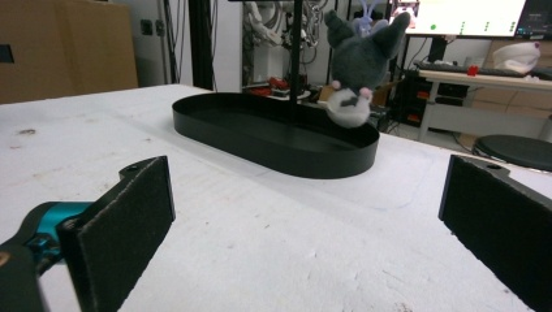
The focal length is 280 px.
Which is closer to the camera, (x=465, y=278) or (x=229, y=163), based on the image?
(x=465, y=278)

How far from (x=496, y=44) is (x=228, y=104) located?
1.75 m

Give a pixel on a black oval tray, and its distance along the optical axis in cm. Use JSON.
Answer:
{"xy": [274, 152], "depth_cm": 28.6}

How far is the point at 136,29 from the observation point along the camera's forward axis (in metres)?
2.21

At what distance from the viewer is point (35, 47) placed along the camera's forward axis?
1.48 meters

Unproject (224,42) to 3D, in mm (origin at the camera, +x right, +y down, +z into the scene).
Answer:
(-458, -1038, 2556)

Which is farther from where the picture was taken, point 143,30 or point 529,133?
point 143,30

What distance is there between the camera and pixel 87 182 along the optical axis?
253mm

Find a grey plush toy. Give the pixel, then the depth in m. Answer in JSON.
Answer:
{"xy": [359, 64], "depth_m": 0.310}

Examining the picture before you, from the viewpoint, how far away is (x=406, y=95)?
8.791 feet

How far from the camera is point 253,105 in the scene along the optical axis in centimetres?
47.7

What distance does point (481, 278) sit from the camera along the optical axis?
173 mm

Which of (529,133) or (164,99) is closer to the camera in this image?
(164,99)

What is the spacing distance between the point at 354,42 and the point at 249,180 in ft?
0.63

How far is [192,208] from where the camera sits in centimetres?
22.6

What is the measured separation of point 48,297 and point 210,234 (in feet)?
0.30

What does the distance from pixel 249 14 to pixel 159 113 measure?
9.343ft

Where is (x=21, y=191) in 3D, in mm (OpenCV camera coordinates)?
(-213, 30, 236)

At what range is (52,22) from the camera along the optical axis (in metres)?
1.50
